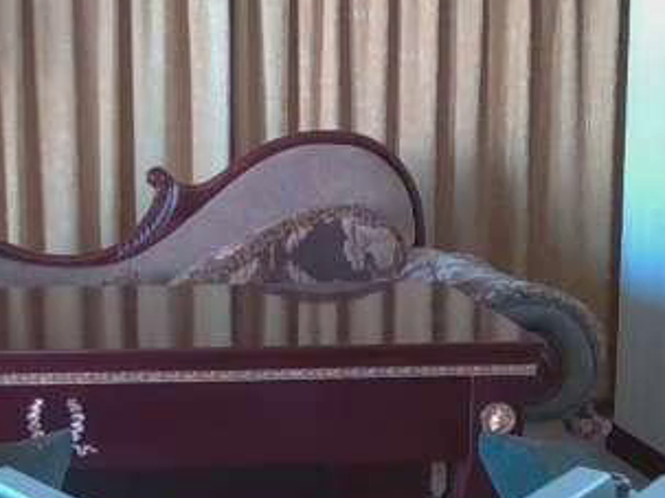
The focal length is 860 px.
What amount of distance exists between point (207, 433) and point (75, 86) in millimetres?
2264

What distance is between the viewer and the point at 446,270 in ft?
7.299

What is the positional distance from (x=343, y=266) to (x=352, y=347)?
4.291ft

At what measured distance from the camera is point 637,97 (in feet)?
9.330

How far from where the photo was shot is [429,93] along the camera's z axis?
10.570ft

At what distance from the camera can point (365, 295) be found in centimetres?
134.1

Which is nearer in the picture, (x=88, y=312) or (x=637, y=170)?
(x=88, y=312)

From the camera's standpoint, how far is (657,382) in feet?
9.010

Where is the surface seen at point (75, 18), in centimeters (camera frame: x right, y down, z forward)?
(-91.2, -82.3, 297.6)

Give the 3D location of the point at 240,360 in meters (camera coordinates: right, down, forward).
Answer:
(-0.111, 0.133, 1.020)

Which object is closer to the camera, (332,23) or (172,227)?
(172,227)

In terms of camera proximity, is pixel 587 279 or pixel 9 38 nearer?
pixel 9 38

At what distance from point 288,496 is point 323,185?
1236 mm

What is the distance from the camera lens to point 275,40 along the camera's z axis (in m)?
3.105

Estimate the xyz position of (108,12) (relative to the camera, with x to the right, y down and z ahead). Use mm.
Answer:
(-790, -840, 2967)

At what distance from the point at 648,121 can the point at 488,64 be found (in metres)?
0.704

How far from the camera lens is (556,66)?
129.95 inches

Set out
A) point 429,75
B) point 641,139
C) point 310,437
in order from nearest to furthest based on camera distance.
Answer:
point 310,437 → point 641,139 → point 429,75

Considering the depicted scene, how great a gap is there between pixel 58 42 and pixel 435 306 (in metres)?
2.171

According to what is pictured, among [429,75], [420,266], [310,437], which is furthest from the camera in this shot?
[429,75]

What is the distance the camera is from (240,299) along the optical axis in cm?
129.3

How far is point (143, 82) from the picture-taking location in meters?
3.019

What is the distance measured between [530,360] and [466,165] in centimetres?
227.7
